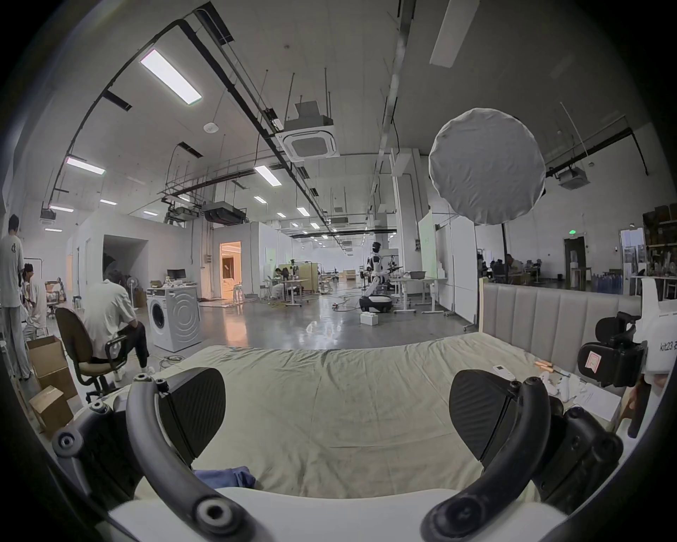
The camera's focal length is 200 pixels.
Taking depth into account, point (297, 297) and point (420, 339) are 5.15 meters apart.
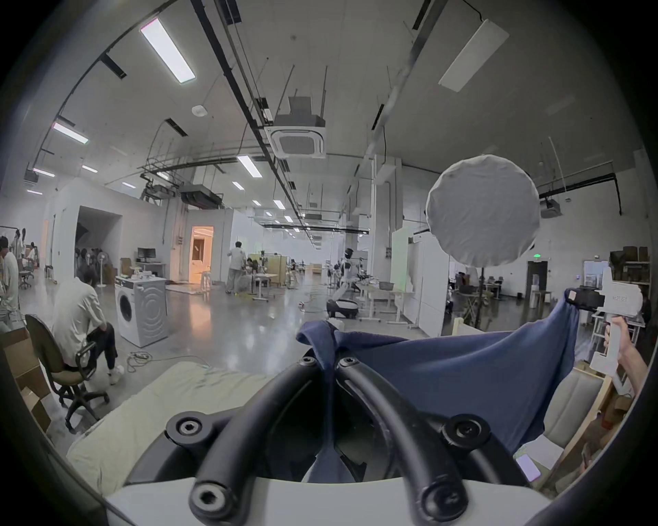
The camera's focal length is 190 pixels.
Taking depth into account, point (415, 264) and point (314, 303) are 3.03 meters apart.
